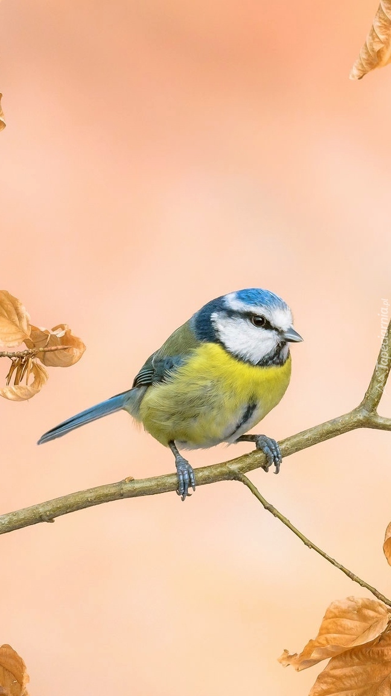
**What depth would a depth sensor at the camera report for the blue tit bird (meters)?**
0.376

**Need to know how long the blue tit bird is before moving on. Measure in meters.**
0.106

